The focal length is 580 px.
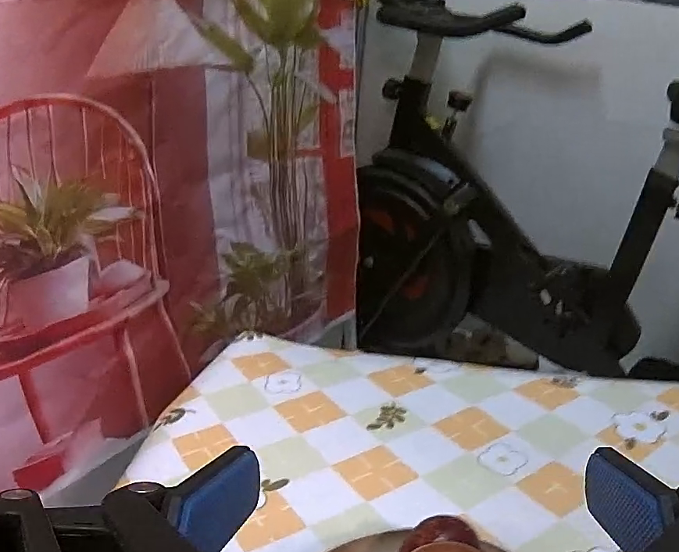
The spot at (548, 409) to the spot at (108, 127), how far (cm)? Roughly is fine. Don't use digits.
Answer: seventy-two centimetres
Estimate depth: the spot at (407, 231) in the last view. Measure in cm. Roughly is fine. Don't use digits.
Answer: one hundred thirty-five centimetres
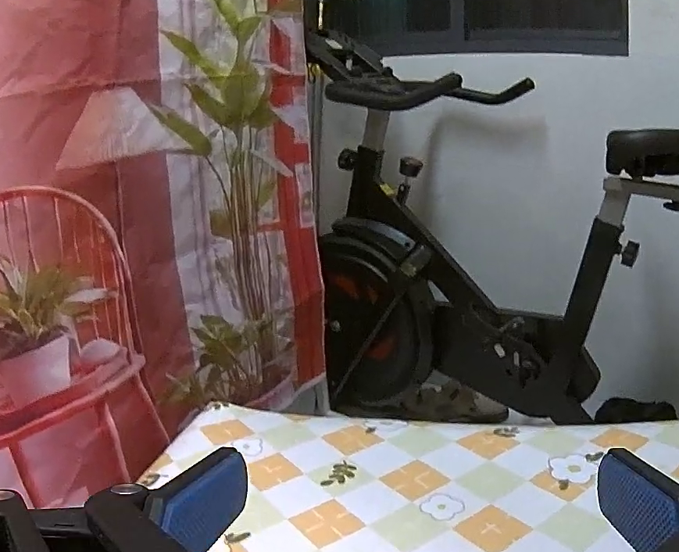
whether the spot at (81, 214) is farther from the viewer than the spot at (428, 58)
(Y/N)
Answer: N
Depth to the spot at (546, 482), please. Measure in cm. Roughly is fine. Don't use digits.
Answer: fifty-five centimetres
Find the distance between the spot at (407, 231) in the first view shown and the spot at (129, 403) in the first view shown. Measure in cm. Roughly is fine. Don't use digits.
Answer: seventy-three centimetres
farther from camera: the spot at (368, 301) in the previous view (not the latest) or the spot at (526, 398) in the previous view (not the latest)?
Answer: the spot at (368, 301) in the previous view (not the latest)
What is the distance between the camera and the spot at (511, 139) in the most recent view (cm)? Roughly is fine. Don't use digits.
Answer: one hundred forty-two centimetres
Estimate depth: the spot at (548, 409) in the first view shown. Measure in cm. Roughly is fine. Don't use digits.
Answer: fifty-five centimetres
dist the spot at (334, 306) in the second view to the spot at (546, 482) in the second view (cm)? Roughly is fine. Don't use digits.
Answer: ninety-nine centimetres
